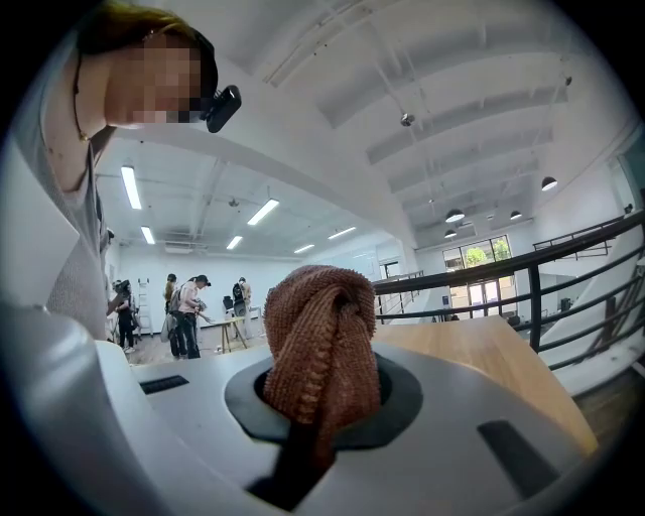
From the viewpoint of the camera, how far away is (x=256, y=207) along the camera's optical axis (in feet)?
14.591

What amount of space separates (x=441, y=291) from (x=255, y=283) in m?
9.914

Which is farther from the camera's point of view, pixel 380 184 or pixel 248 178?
pixel 380 184

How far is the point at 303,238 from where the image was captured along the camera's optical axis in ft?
24.201

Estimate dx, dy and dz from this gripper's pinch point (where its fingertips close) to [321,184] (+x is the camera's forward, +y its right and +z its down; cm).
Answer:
(161.6, -4.1, -96.9)

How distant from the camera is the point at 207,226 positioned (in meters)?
4.769

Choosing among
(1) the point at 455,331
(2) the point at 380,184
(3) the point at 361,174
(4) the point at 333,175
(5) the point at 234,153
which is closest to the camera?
(1) the point at 455,331

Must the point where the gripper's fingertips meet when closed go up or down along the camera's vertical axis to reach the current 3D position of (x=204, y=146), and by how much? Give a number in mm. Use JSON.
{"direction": "up", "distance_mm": 952}

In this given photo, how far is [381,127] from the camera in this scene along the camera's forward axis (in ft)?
7.910

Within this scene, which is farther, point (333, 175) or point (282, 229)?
point (282, 229)

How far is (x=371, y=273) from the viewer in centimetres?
635.5

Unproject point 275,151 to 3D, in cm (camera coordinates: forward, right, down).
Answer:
(121.7, -47.2, -102.7)

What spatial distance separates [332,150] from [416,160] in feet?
9.342

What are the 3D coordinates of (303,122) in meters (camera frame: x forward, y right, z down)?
(1.627, -0.297, -1.864)

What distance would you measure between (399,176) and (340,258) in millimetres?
4149

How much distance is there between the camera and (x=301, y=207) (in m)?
4.950

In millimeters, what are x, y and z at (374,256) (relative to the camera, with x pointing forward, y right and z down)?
(6466, 2106, -197)

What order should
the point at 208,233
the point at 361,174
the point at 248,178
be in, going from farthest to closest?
1. the point at 208,233
2. the point at 248,178
3. the point at 361,174

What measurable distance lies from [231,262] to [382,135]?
761.6 cm

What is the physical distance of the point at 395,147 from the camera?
112.06 inches

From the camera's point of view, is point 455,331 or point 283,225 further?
point 283,225

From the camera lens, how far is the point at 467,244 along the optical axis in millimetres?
5662

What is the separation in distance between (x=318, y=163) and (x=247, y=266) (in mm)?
6919

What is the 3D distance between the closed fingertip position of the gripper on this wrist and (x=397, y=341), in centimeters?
76.6

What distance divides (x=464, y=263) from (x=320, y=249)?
6.991 metres

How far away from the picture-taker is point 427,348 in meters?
0.529

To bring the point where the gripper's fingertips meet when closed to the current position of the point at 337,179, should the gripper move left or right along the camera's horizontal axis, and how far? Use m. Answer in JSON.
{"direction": "right", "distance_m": 0.164}
